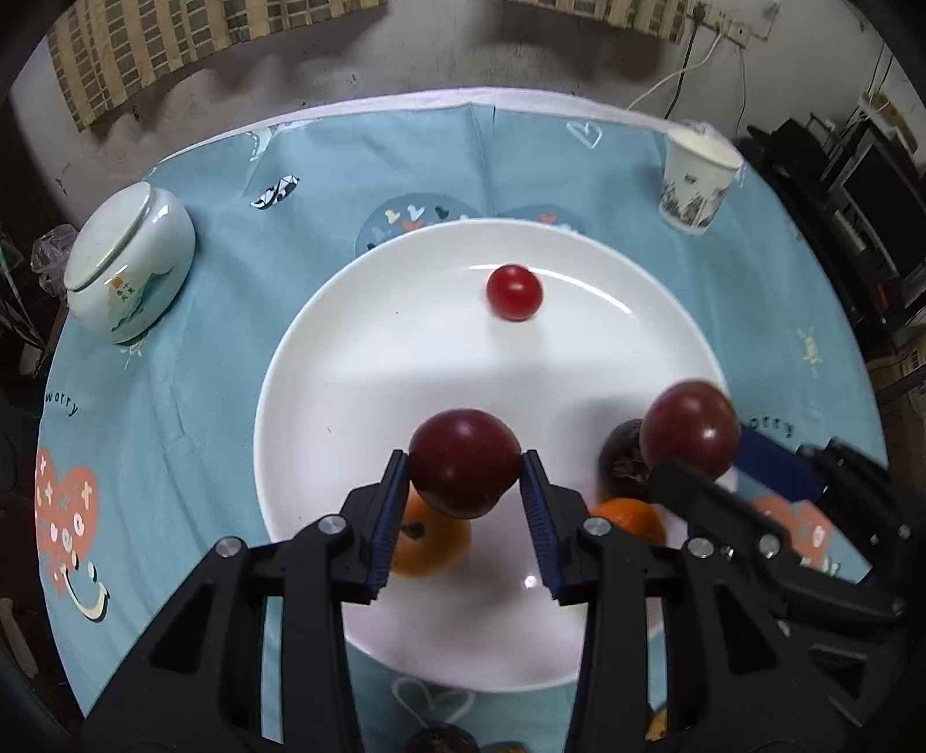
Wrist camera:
Input: Moving the center of a region of interest from the paper cup over to the brown round fruit located at [464, 456], is the horizontal move to the right or left? Return JSON.
Output: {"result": "left"}
Input: If someone behind the camera can't find the paper cup, should I say check to the left or right of the brown round fruit located at [464, 456]? Return JSON.
Output: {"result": "right"}
Input: If the photo were rotated 90 degrees clockwise, which would be further right: the brown round fruit located at [464, 456] or the paper cup? Return JSON.
Output: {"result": "the paper cup"}
Input: Cutting a taut straight cable from the camera to each object, which object, the paper cup or the brown round fruit located at [464, 456], gets the shorter cable? Return JSON.
Output: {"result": "the brown round fruit"}
